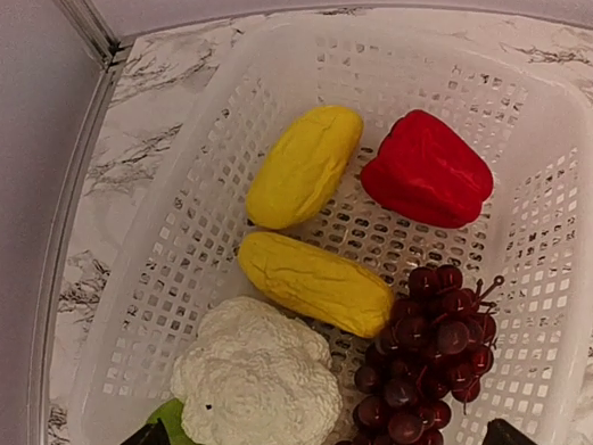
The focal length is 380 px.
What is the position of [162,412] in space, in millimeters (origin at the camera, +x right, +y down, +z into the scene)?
(-91, 123, 222)

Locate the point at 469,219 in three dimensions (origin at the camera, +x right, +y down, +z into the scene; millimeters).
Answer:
(123, -4, 255)

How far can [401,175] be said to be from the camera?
9.76 inches

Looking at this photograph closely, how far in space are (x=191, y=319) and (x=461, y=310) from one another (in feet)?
0.609

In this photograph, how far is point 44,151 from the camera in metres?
0.404

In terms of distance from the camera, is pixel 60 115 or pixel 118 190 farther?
pixel 60 115

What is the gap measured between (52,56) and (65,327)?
1.120 feet

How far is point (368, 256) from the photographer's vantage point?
0.295 metres

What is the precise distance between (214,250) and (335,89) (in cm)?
16.3

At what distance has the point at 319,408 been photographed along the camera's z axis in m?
0.203

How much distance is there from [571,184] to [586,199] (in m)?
0.020

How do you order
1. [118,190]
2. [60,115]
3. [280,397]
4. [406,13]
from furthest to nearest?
[60,115] > [406,13] > [118,190] > [280,397]

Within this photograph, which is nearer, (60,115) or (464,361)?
(464,361)

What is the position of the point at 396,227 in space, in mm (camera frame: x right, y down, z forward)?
(80, 3, 300)

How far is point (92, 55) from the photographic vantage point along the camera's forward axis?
0.474 metres

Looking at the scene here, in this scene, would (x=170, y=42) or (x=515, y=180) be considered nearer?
(x=515, y=180)

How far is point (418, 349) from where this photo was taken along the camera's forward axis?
8.46 inches

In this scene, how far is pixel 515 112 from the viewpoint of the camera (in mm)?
250

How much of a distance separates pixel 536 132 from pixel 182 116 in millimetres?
334

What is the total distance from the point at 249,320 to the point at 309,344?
0.131ft

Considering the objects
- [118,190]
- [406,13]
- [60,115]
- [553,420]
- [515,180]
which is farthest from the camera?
[60,115]

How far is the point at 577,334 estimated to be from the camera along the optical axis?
156 millimetres

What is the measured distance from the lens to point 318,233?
31.3cm
